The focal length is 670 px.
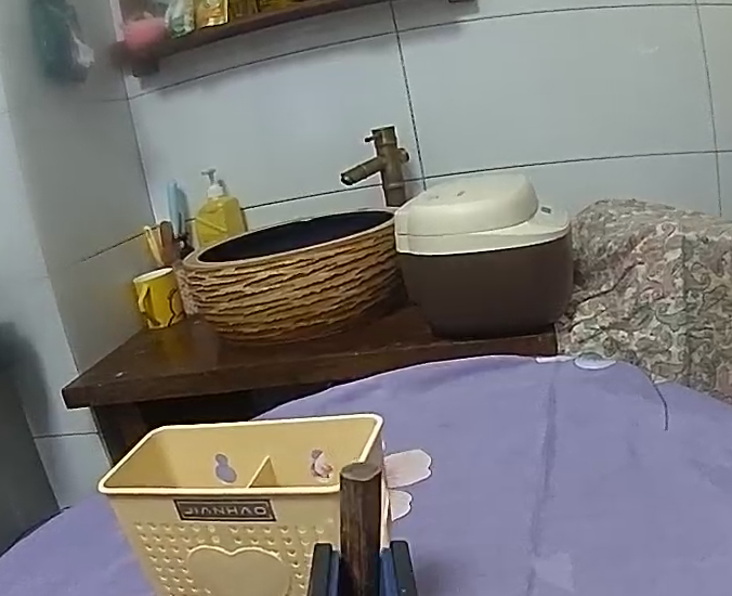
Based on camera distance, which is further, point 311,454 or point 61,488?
point 61,488

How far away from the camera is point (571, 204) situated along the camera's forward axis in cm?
125.3

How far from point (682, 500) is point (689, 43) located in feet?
3.332

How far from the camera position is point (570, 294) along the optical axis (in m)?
0.878

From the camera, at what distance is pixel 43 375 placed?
1.097m

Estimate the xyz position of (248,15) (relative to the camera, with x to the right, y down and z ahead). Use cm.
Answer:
(-21.6, -53.8, 116.9)

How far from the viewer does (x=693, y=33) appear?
110.8 cm

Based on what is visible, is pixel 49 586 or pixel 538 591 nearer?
pixel 538 591

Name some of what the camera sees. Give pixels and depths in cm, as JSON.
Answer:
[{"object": "rice cooker", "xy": [482, 259], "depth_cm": 81.2}, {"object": "woven basin", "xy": [292, 281], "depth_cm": 94.2}, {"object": "holder", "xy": [238, 541], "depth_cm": 30.0}]

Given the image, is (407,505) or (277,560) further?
(407,505)

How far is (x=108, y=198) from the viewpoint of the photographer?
4.077 ft

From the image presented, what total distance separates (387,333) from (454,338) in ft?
0.355

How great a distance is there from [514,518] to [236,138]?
3.493ft

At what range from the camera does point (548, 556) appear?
41.7 centimetres

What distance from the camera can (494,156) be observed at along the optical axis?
125.6 cm

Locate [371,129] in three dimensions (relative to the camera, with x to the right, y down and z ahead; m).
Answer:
(0.012, -0.331, 1.281)

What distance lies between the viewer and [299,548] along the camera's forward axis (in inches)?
11.52

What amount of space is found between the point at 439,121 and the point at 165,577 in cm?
107.9
